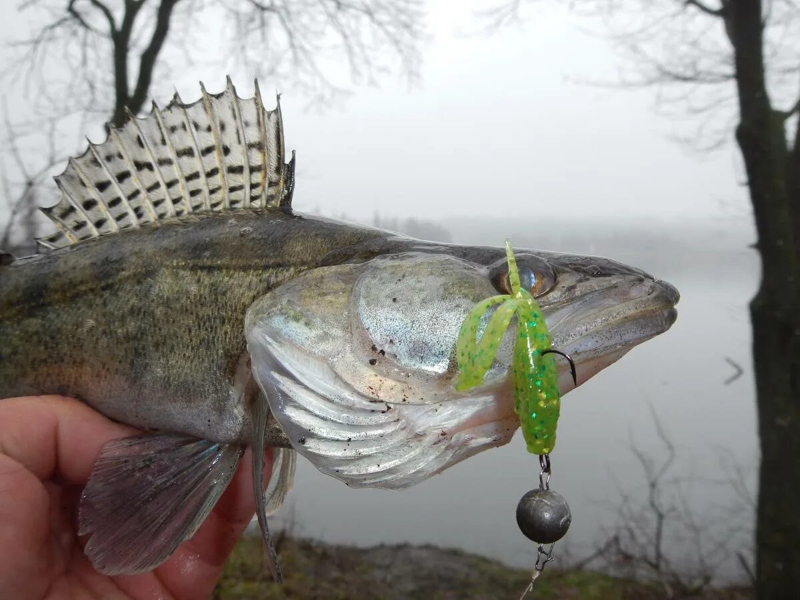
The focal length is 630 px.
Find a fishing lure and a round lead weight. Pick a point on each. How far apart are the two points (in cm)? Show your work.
Fishing lure: pixel (527, 399), depth ~ 13.1 cm
Round lead weight: pixel (543, 516), depth ~ 13.5 cm
Offset in the image plane ~ 2.6 cm
Depth offset = 13.5 - 13.1 = 0.4 cm
Straight-line distance = sqrt(offset in the image plane**2 + depth offset**2) = sqrt(2.6**2 + 0.4**2) = 2.6 cm
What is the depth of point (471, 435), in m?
0.147
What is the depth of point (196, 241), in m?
0.183
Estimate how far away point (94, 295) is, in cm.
18.6
